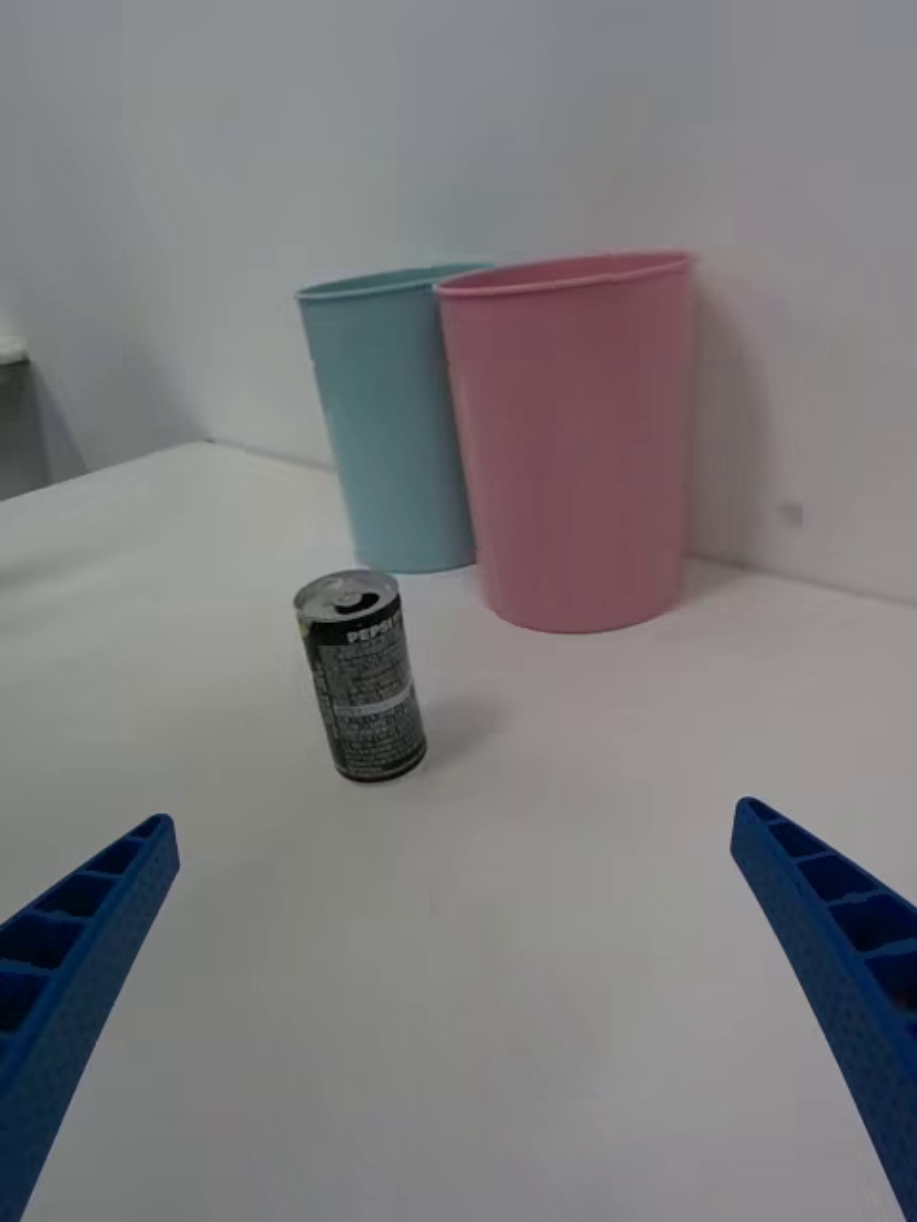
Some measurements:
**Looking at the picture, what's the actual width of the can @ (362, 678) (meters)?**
about 0.049 meters

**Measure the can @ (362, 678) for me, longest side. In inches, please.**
about 4.4 inches

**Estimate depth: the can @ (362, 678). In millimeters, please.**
about 366 millimeters

